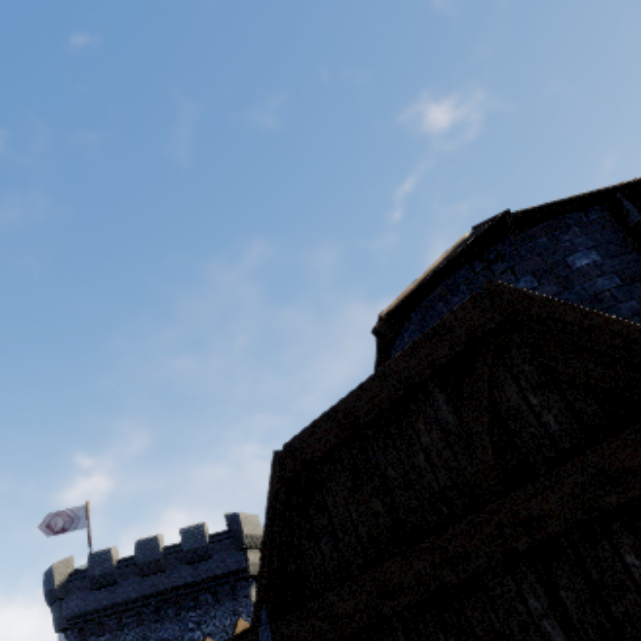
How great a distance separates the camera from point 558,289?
905cm

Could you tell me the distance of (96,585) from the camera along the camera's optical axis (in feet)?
100

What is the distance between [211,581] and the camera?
31.1 metres

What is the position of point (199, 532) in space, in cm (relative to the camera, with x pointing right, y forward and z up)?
(-655, 3194, -1120)

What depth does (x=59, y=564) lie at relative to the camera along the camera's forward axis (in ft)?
102

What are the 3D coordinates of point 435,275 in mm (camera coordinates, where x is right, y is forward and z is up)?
(1662, 9933, 668)

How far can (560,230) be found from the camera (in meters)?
9.50

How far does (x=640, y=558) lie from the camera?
4.35 meters

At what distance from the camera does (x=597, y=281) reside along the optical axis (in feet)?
29.3

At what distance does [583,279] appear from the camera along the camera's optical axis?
9.00 m

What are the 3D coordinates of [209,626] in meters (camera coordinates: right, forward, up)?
(-5.71, 30.15, -15.23)

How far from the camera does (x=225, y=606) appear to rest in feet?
101
